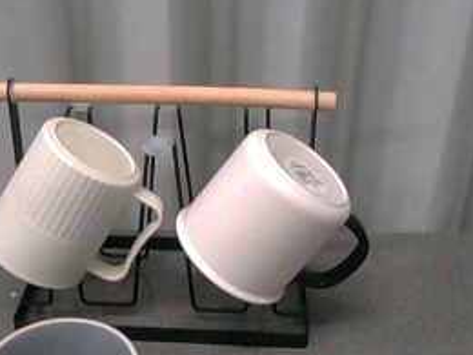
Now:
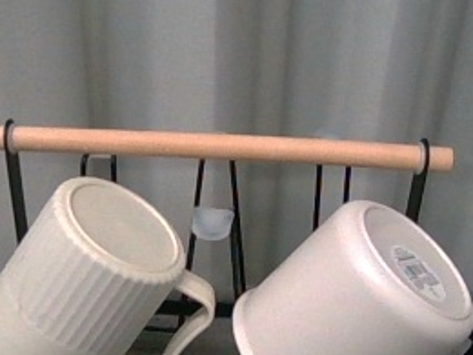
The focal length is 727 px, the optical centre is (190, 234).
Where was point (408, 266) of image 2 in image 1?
[298, 171]
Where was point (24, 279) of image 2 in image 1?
[21, 187]
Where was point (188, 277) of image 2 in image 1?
[143, 191]
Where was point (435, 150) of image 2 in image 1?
[322, 93]
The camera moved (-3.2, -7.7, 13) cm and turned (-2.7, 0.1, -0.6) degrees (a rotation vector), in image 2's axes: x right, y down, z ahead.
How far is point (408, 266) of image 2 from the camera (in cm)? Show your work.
Same point in image 1: (298, 171)
Lens distortion: small
With the camera's turn undone = (298, 171) rotated by (2.7, -0.1, 0.6) degrees = (298, 137)
Shift in y = 137 − 266 = -129 px
Pixels from centre = 137 − 234 = -97 px
Depth = (focal length × move down − pixels from centre × move ahead) / shift = (727 × (-7.7) − (-97) × 13) / (-129) = (-5597.9 − (-1261)) / (-129) = -4336.9 / (-129) = 33.6 cm
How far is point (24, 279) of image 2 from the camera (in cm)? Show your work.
Same point in image 1: (21, 187)
Lens distortion: small
With the camera's turn undone = (21, 187) rotated by (2.7, -0.1, 0.6) degrees = (20, 151)
Shift in y = 151 − 279 = -128 px
Pixels from centre = 151 − 234 = -83 px
Depth = (focal length × move down − pixels from centre × move ahead) / shift = (727 × (-7.7) − (-83) × 13) / (-128) = (-5597.9 − (-1079)) / (-128) = -4518.9 / (-128) = 35.3 cm
